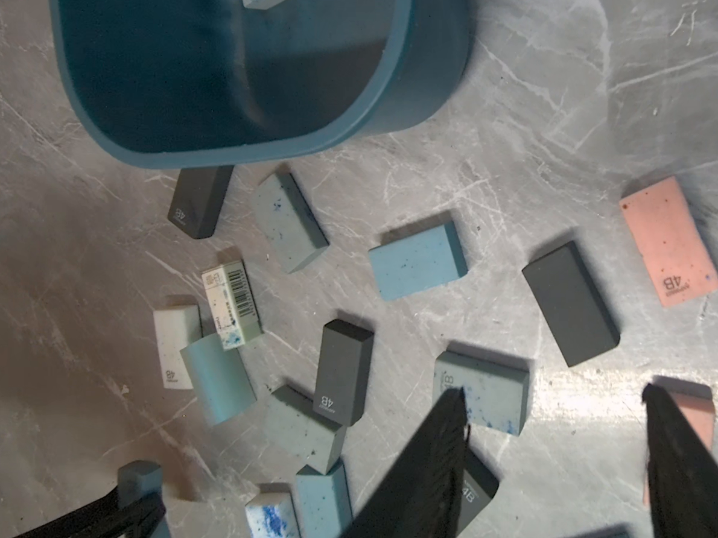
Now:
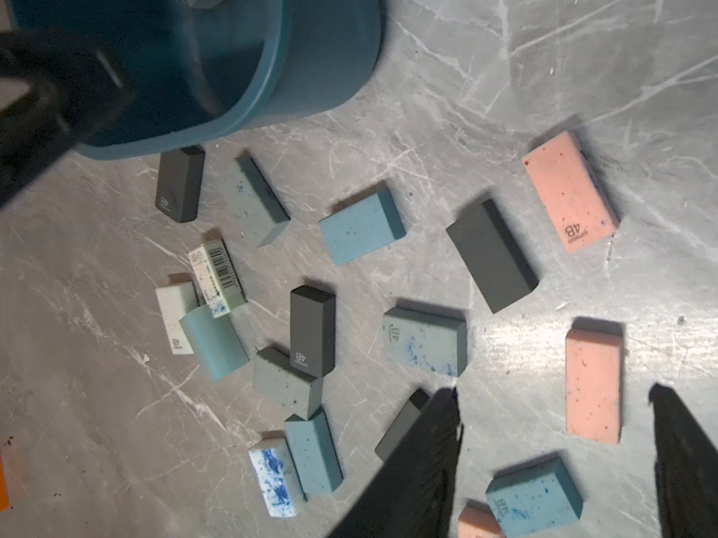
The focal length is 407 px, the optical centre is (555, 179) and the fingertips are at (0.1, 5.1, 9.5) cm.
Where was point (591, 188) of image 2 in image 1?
[697, 240]
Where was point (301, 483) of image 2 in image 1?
out of view
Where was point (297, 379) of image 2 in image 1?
[319, 426]
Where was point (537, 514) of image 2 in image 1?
out of view
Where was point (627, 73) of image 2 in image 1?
out of view
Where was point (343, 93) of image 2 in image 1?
[421, 115]
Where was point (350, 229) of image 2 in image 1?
[406, 262]
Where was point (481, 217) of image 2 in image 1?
[565, 261]
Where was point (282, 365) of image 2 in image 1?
[302, 410]
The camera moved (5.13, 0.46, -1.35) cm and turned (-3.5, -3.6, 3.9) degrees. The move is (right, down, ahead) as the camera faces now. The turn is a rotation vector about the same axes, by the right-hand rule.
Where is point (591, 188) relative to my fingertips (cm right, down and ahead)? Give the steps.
In image 1: (697, 240)
Lens distortion: small
Without the rotation = (697, 240) rotated by (3.5, 3.6, -3.9) degrees = (728, 205)
Disparity in x = 728 - 591 = 137 px
Pixels from centre = 728 - 555 = 173 px
Depth = (focal length × move right - pixels from centre × move ahead) / disparity = (407 × 5.13 - 173 × (-1.35)) / 137 = (2087.91 - (-233.55)) / 137 = 2321.46 / 137 = 16.9 cm
Right of the camera = (x - centre x) × depth / focal length = (591 - 555) × 16.9 / 407 = 1.5 cm
Down from the camera = (y - centre y) × depth / focal length = (188 - 179) × 16.9 / 407 = 0.4 cm
Offset = (right, down, depth) - fingertips = (1.5, 0.4, 16.9) - (0.1, 5.1, 9.5) = (1.4, -4.7, 7.4) cm
Would the fingertips close on that exact spot? no
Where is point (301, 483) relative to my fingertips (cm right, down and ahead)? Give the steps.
In image 1: out of view, so can't triangulate
Depth by eye ≈ 25.3 cm
Right of the camera ≈ -15.8 cm
Down from the camera ≈ 17.7 cm
Offset = (right, down, depth) - fingertips = (-15.8, 17.7, 25.3) - (0.1, 5.1, 9.5) = (-15.9, 12.6, 15.8) cm
Would the fingertips close on that exact spot? no
